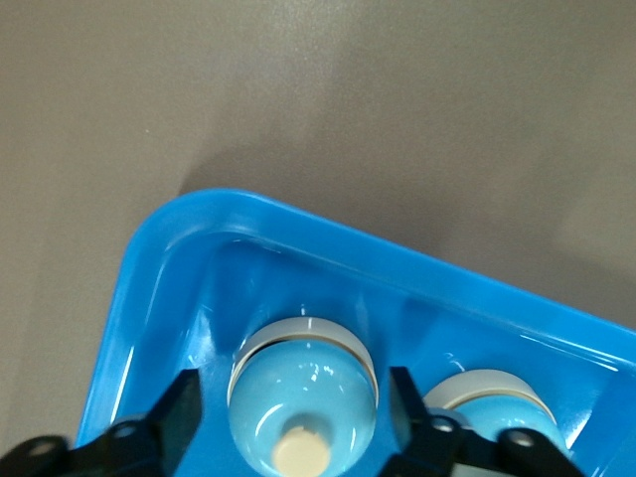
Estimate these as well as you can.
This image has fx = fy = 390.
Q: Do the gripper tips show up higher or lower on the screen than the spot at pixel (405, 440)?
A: Higher.
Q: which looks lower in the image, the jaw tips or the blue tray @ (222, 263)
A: The jaw tips.
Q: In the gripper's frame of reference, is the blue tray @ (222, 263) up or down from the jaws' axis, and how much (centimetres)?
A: 5.1 cm up.
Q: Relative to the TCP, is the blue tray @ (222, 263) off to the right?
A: No.
